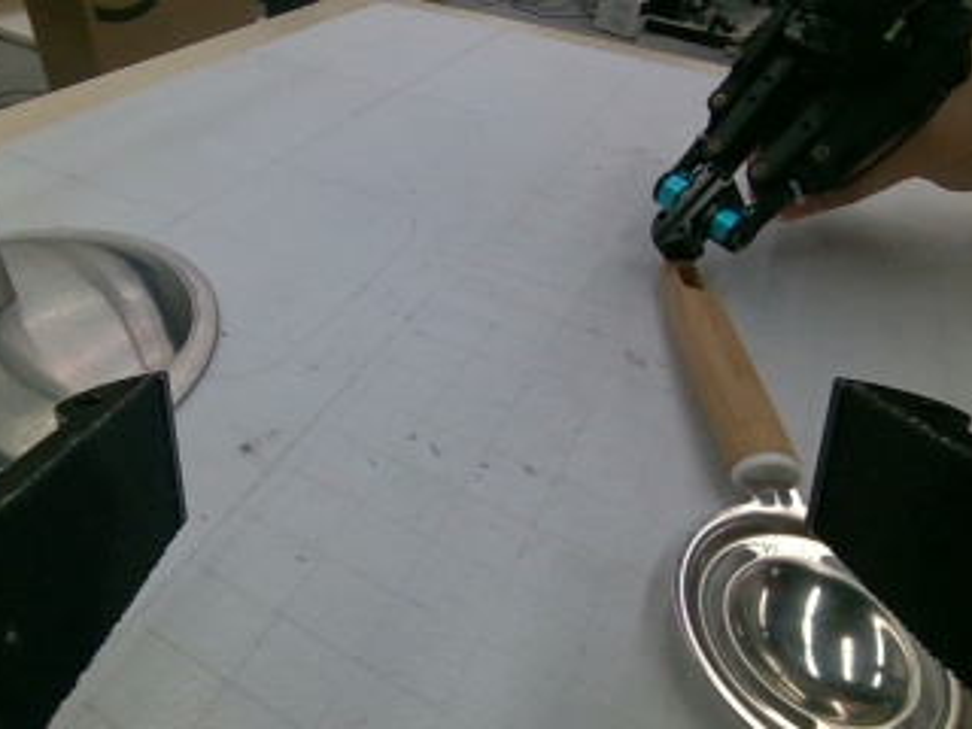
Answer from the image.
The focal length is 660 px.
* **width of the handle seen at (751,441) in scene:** 2 cm
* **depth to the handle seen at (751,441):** 20 cm
